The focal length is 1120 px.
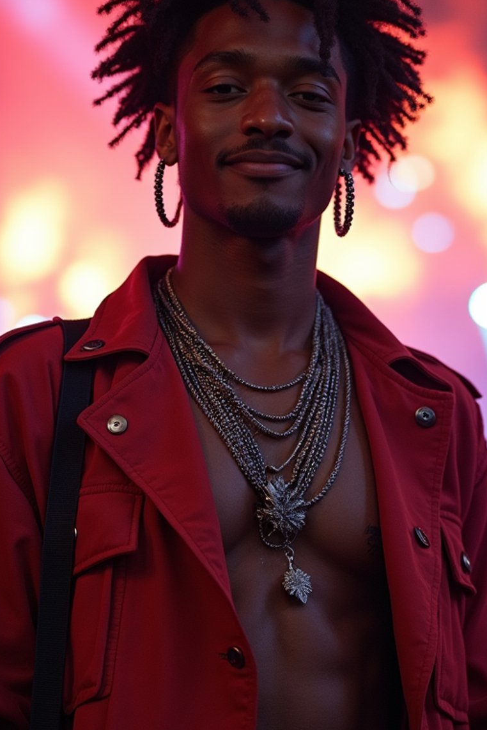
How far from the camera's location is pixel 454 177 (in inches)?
149

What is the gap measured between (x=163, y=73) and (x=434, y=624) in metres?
1.11

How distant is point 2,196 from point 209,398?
6.10 feet

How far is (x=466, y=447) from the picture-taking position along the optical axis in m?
2.01

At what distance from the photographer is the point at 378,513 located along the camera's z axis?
1787 mm

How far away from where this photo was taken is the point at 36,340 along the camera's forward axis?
5.77 feet

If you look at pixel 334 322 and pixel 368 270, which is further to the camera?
pixel 368 270

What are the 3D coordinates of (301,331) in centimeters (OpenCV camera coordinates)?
(11, -6, 205)

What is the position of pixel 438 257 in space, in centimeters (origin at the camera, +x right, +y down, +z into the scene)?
(64, -36, 370)

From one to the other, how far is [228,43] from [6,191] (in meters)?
1.70

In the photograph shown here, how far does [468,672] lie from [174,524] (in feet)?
2.17

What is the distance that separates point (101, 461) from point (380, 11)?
104cm

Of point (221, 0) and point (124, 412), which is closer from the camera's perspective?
point (124, 412)

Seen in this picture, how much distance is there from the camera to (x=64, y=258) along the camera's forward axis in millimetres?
3491

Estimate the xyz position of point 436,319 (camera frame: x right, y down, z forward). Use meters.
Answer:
(0.63, -0.15, 3.68)

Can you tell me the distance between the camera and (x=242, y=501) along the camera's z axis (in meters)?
1.72

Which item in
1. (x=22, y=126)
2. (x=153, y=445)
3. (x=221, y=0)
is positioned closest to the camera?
(x=153, y=445)

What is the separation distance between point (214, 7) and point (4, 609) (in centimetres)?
111

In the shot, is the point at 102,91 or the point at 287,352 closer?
the point at 287,352

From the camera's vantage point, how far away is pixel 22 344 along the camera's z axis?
68.7 inches

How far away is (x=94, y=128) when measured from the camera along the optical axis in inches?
140

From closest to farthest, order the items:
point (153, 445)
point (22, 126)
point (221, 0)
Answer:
point (153, 445), point (221, 0), point (22, 126)

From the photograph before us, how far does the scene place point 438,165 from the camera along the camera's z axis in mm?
3784
